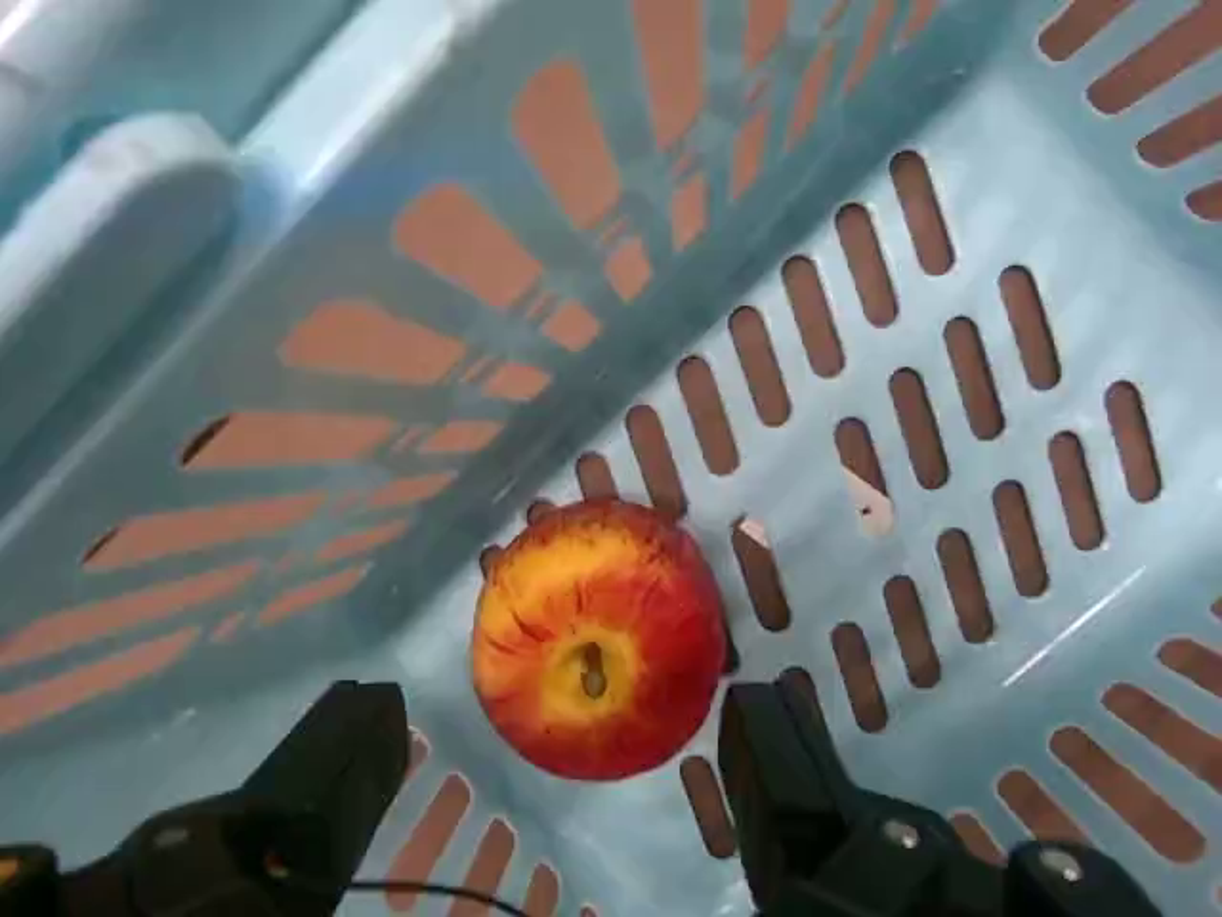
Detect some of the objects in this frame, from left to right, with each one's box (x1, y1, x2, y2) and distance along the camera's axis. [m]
light blue plastic basket: [0, 0, 1222, 917]; 0.221 m
red yellow apple: [472, 501, 727, 779]; 0.178 m

